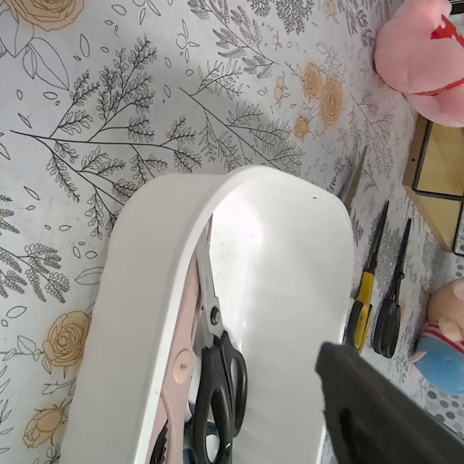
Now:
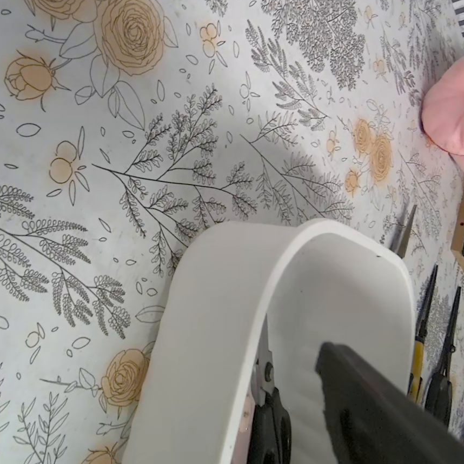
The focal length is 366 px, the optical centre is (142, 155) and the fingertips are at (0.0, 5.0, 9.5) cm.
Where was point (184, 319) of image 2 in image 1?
[120, 280]
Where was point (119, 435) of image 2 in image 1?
[66, 393]
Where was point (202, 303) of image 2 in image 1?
[135, 263]
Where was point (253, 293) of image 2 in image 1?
[176, 245]
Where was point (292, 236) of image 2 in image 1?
[219, 184]
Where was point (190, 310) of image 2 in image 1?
[124, 270]
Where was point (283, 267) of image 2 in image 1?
[208, 216]
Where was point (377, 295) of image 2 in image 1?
[316, 235]
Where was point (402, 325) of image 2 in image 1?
[343, 261]
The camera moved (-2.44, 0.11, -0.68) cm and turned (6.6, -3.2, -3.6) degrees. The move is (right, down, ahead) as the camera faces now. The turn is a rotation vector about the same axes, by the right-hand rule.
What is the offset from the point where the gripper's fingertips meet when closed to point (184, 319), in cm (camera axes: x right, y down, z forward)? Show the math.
In image 1: (120, 280)
Lens distortion: small
With the camera's turn undone = (120, 280) rotated by (-6.6, 3.2, 3.6) degrees = (130, 328)
Parallax in x = 130 - 184 = -54 px
Pixels from centre = 130 - 142 = -12 px
Depth = (focal length × move right - pixels from centre × move ahead) / parallax = (366 × (-2.44) - (-12) × (-0.68)) / (-54) = (-893.04 - 8.16) / (-54) = -901.2 / (-54) = 16.7 cm
Right of the camera ≈ 1.9 cm
Down from the camera ≈ 7.0 cm
Offset = (right, down, depth) - fingertips = (1.9, 7.0, 16.7) - (0.0, 5.0, 9.5) = (1.9, 2.0, 7.2) cm
Would closing now pinch that exact spot? no
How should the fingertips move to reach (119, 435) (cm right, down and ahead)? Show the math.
In image 1: (66, 393)
Lens distortion: small
With the camera's turn undone = (66, 393) rotated by (-6.6, 3.2, 3.6) degrees = (64, 450)
Parallax in x = 64 - 119 = -55 px
Pixels from centre = 64 - 142 = -78 px
Depth = (focal length × move right - pixels from centre × move ahead) / parallax = (366 × (-2.44) - (-78) × (-0.68)) / (-55) = (-893.04 - 53.04) / (-55) = -946.08 / (-55) = 17.2 cm
Right of the camera ≈ -1.1 cm
Down from the camera ≈ 12.4 cm
Offset = (right, down, depth) - fingertips = (-1.1, 12.4, 17.2) - (0.0, 5.0, 9.5) = (-1.1, 7.4, 7.7) cm
Would closing now pinch that exact spot? no
